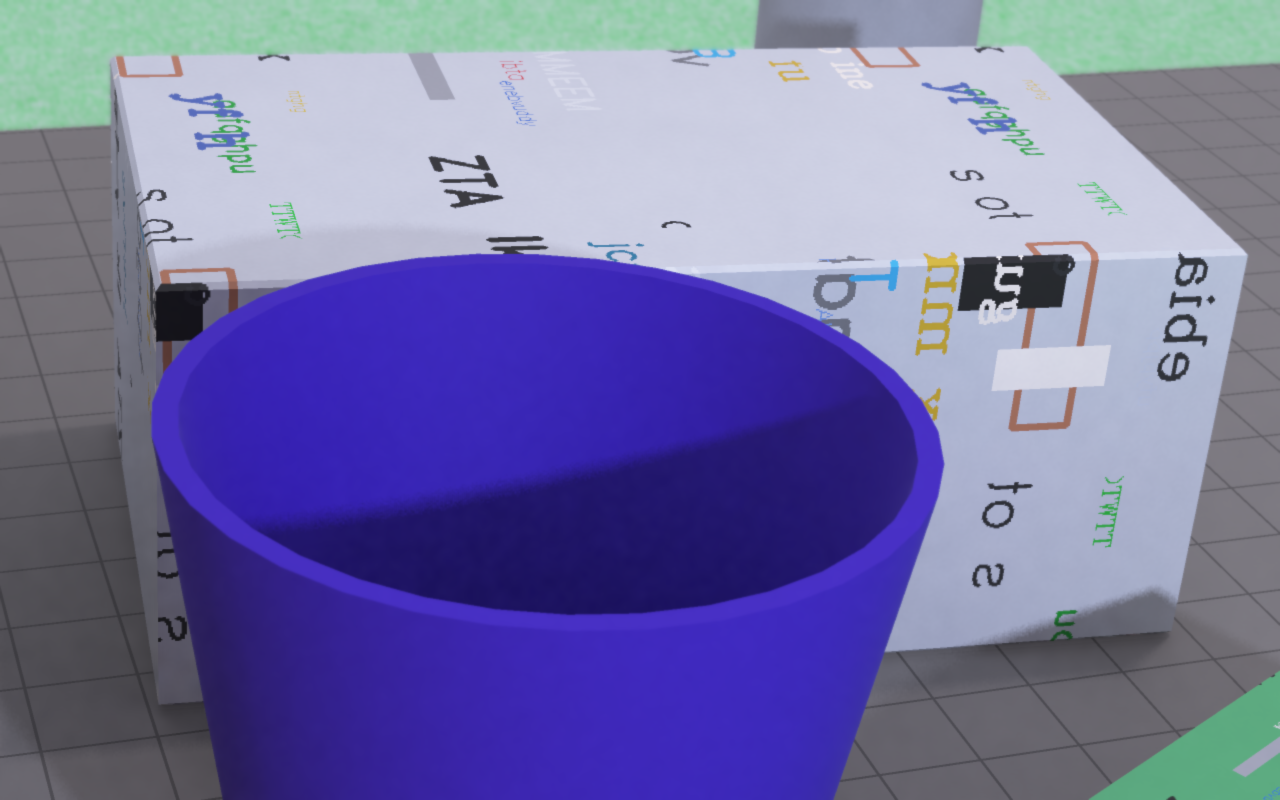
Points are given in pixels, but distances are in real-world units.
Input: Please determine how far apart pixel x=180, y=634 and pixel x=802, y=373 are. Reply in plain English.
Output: Going straight from pixel x=180, y=634 to pixel x=802, y=373 covers 0.111 m.
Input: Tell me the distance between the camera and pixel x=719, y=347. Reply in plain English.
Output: Relative to the camera, pixel x=719, y=347 sits at a depth of 0.337 m.
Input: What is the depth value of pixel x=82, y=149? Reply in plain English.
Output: Looking through the camera, pixel x=82, y=149 is about 0.578 m away.
